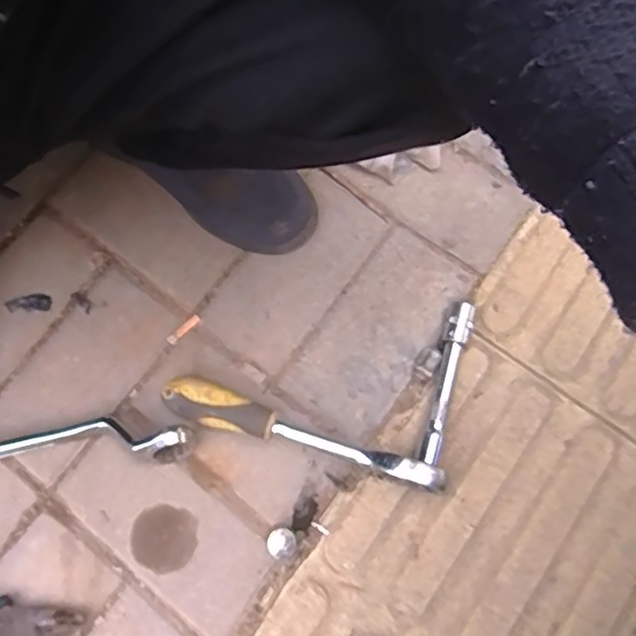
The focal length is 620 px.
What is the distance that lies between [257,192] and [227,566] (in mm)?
325

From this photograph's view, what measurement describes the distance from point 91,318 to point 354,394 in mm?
259

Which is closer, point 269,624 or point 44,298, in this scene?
point 269,624

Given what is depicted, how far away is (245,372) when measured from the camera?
22.70 inches

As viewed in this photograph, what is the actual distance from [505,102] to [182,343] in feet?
1.506

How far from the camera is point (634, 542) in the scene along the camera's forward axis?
1.833 feet

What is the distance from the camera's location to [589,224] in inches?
5.83

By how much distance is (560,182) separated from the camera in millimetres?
154

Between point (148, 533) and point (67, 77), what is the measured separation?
1.269ft

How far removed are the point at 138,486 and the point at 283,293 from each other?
0.217 meters

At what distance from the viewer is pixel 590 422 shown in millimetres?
581

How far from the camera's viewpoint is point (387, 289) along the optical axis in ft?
1.951

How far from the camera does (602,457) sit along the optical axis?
574 millimetres

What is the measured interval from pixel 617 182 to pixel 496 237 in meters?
0.491

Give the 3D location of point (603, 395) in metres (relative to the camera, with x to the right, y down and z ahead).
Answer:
(0.253, 0.067, 0.585)

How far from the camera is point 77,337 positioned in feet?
1.897

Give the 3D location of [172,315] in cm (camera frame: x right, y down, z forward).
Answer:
(-14.0, -0.3, 58.6)

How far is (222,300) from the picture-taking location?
59.2 cm

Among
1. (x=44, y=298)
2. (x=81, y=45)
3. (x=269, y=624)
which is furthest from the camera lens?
(x=44, y=298)

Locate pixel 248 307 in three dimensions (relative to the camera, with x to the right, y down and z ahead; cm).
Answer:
(-6.7, -1.0, 59.0)

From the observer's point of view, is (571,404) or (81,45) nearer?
(81,45)

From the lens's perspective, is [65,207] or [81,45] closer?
[81,45]

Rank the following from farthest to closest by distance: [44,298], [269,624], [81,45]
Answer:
[44,298] → [269,624] → [81,45]
